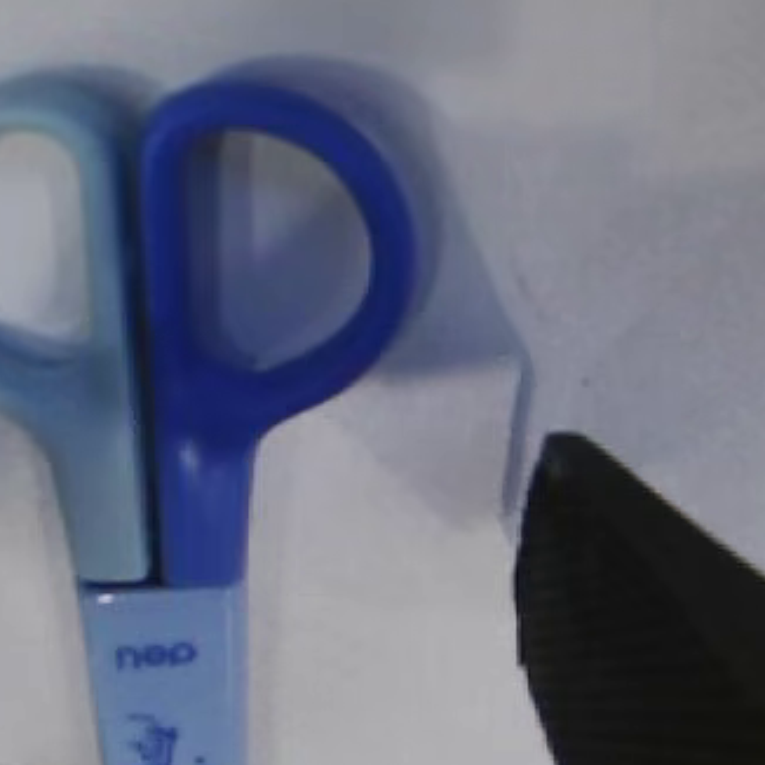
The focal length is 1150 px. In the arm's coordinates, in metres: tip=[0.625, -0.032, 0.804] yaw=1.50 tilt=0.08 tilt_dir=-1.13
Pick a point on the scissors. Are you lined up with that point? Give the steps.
Scissors: at (163, 322)
Spot straight below the gripper: (223, 473)
Gap right in the image ≈ -0.005 m
Gap up in the image ≈ 0.021 m
Image right, in the arm's axes = (cos(yaw), sin(yaw)) = (cos(1.50), sin(1.50)) = (0.071, 0.997)
Image up, in the arm's axes = (-sin(yaw), cos(yaw)) = (-0.997, 0.071)
Move = gap right × image right + gap up × image up = -0.005 × (0.071, 0.997) + 0.021 × (-0.997, 0.071) = (-0.021, -0.003) m
New position = tip + move = (0.625, -0.032) + (-0.021, -0.003) = (0.604, -0.035) m
Length of the move = √((-0.021)² + (-0.003)²) = 0.021 m
Lined up (within 0.02 m)? 0.021 ≥ 0.02, so no
